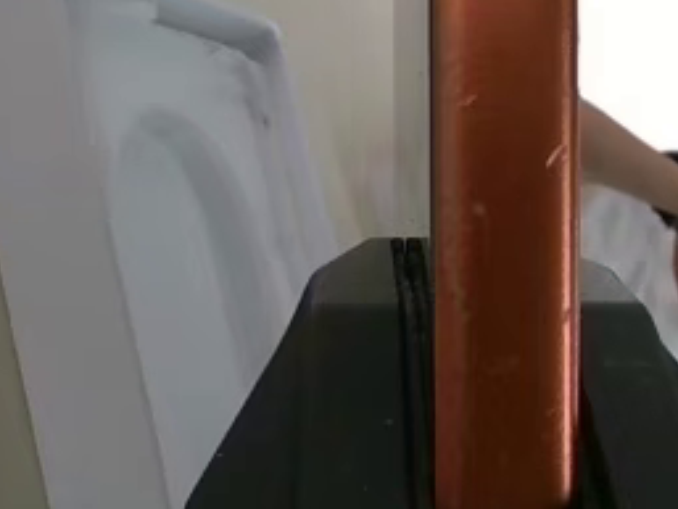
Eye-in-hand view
Please report the distance between the lens and point column 93, row 486. [centimetres] Reply in plain English.
17.1cm, roughly.

If I'm looking through this camera, how far away is point column 357, row 162 in centimetres? Reply in plain English.
34.4cm.

what depth is point column 104, row 330 at
[centimetres] Reply in plain English.
I'd estimate 17.7cm.

Please compute the straight-line distance between point column 357, row 162 and point column 93, row 486. [centimetres] Reply in plain English.
Looks like 19.1cm.

How far is point column 589, row 505 from where the picture was taken in centimetres? Reply in plain English.
Somewhere near 6.4cm.

